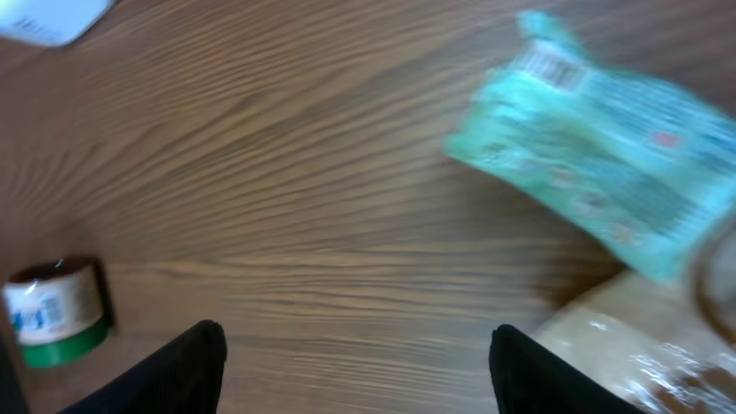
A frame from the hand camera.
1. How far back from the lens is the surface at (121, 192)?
The depth is 0.342 m.
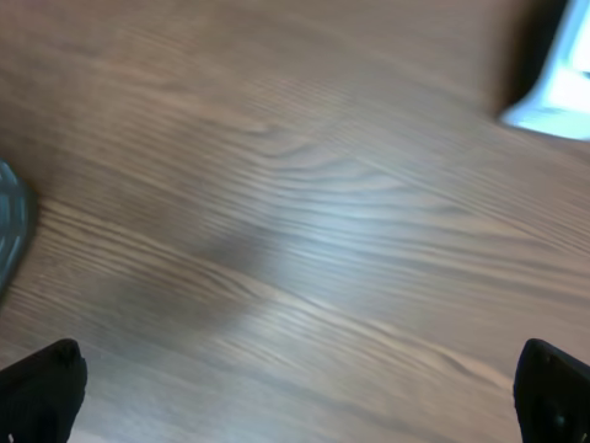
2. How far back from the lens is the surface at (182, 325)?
The depth is 0.320 m.
